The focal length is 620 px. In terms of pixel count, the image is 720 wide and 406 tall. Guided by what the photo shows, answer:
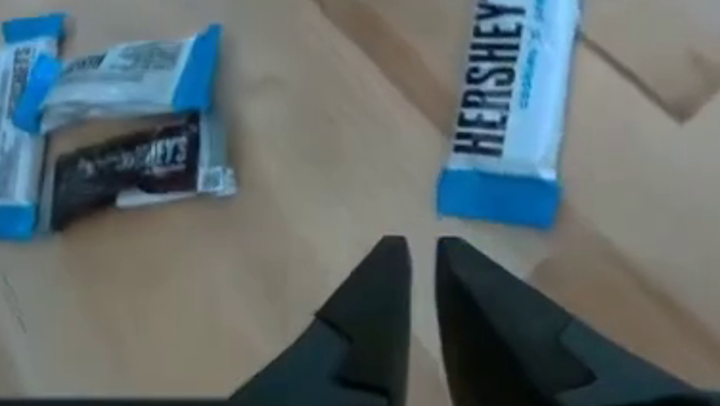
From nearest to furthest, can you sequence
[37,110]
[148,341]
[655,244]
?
[655,244]
[148,341]
[37,110]

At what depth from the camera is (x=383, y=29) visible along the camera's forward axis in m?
0.192

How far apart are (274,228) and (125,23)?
113 mm

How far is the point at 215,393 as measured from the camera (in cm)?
20.0

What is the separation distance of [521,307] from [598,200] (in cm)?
8.7

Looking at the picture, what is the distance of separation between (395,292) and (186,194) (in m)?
0.137

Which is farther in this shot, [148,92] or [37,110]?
[37,110]

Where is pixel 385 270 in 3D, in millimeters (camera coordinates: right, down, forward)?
(4, 10, 91)

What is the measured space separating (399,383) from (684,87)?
125mm

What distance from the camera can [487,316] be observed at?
78 mm

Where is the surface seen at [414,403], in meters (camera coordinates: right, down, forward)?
(0.015, 0.053, 0.170)

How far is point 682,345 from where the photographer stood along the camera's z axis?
0.143m

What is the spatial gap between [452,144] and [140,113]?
0.375ft

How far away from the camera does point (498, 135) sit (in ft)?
0.540

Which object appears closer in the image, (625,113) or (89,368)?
(625,113)

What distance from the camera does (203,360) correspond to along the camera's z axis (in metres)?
0.204

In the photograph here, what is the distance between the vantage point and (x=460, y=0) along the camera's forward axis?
0.182 m

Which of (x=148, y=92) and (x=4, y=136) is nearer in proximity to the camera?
(x=148, y=92)

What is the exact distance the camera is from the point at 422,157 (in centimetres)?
18.0

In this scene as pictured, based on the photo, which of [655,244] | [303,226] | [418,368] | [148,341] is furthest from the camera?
[148,341]

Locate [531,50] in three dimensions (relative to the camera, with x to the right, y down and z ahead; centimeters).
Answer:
(4.5, -4.0, 16.2)

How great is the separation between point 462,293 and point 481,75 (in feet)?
0.319

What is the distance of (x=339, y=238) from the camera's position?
0.617 ft
